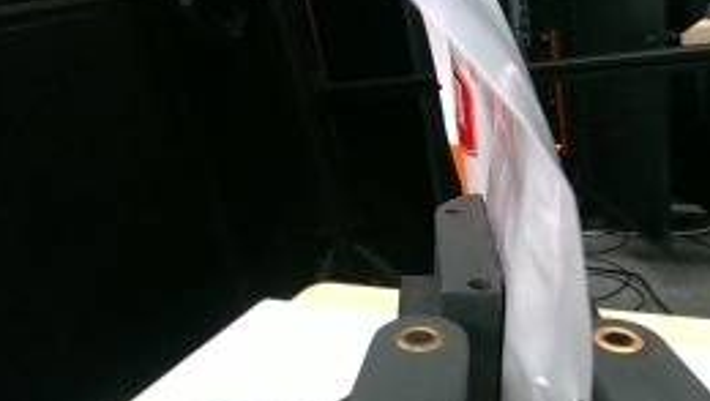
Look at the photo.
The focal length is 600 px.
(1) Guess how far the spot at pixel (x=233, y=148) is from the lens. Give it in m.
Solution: From where the picture was taken, the spot at pixel (x=233, y=148) is about 1.477 metres away.
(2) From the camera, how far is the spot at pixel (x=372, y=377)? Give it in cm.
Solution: In camera coordinates, the spot at pixel (x=372, y=377) has a depth of 6.6 centimetres.
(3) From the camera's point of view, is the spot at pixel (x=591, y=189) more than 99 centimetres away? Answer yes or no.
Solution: Yes.
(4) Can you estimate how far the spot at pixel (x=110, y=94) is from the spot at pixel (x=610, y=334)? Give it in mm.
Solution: A straight line from the spot at pixel (x=610, y=334) to the spot at pixel (x=110, y=94) would be 1289 millimetres long.
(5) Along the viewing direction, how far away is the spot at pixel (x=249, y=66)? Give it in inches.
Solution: The depth of the spot at pixel (x=249, y=66) is 59.6 inches.
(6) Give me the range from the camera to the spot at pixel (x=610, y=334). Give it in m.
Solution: In this image, the depth of the spot at pixel (x=610, y=334) is roughly 0.071 metres.
